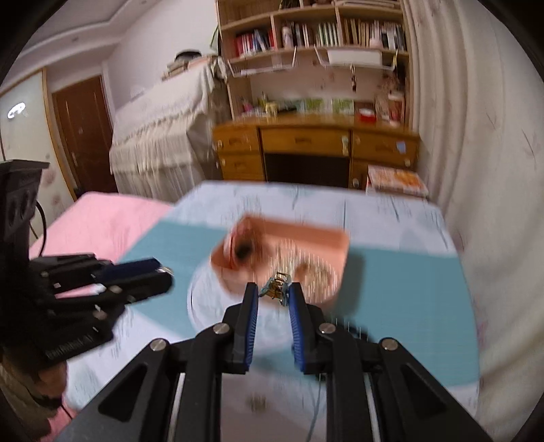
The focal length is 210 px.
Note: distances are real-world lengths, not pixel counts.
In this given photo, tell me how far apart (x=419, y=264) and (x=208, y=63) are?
5.211ft

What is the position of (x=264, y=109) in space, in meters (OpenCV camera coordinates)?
(-0.061, -0.915, 1.340)

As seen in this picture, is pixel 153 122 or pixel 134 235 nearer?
pixel 134 235

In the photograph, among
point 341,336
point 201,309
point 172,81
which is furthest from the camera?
point 172,81

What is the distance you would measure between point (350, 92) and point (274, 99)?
1.927 ft

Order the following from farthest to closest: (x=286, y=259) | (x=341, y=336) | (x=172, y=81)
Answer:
(x=172, y=81)
(x=286, y=259)
(x=341, y=336)

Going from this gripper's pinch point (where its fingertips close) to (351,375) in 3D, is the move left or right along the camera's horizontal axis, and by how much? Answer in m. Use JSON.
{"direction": "right", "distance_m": 0.025}

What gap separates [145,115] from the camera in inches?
53.26

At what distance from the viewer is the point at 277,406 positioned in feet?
0.525

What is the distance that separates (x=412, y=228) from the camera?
0.342m

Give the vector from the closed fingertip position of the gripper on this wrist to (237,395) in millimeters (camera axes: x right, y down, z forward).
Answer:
(-40, 137, 43)

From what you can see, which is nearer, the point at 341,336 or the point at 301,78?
the point at 341,336

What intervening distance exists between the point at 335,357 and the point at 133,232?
85.2 cm

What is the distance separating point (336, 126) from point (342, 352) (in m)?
1.039

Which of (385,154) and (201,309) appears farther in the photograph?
(385,154)

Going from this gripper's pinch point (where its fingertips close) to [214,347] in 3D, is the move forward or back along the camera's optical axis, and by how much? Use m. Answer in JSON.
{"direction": "back", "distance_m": 0.061}

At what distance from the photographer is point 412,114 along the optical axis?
81.7 cm

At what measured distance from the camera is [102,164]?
2.248 m

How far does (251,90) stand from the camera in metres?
1.378

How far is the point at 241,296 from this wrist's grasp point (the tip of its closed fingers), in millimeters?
163

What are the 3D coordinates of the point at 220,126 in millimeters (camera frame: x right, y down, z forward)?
(-327, -667, 1146)

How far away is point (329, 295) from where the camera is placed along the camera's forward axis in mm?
216

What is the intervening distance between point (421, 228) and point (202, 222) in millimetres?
463

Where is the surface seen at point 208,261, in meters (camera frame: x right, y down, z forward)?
(-0.110, 0.048, 0.343)

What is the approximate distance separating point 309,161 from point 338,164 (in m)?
0.232

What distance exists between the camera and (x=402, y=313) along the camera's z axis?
21.9cm

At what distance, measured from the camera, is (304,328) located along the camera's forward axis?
0.081 metres
